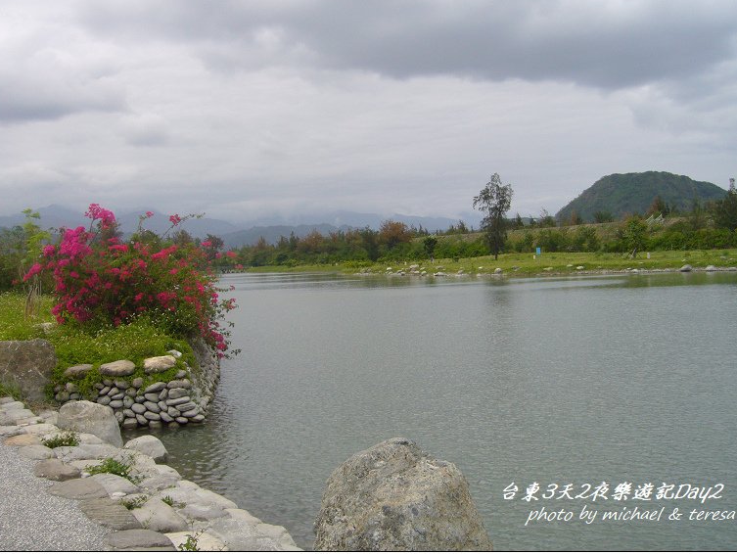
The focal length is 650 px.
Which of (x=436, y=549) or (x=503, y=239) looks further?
(x=503, y=239)

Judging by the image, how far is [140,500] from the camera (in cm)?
696

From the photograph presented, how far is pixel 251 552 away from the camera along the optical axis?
5266 mm

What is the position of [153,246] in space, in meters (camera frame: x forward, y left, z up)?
(16.44, 5.41, 0.78)

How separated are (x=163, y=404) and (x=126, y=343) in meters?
1.88

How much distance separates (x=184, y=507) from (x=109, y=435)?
129 inches

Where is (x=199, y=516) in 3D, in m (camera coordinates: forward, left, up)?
(7.01, 1.80, -2.54)

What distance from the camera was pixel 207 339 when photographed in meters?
17.2

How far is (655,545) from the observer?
6.64 m

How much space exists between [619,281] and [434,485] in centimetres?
3989

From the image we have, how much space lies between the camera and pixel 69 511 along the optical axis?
20.2 ft

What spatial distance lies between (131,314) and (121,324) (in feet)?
1.17

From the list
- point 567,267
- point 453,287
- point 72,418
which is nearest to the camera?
point 72,418

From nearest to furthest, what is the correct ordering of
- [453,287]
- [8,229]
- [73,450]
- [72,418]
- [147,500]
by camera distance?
[147,500] → [73,450] → [72,418] → [8,229] → [453,287]

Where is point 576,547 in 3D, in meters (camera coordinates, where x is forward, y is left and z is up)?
(6.61, -2.09, -2.71)

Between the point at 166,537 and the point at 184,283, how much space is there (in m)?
11.0

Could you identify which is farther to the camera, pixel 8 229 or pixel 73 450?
pixel 8 229

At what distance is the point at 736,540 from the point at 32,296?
18887 millimetres

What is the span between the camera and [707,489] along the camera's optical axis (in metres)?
7.86

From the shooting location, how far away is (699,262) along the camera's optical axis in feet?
157

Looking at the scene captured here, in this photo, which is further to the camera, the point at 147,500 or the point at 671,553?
the point at 147,500

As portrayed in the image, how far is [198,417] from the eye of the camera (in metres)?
12.2

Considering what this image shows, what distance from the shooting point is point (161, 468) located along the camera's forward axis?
861 cm
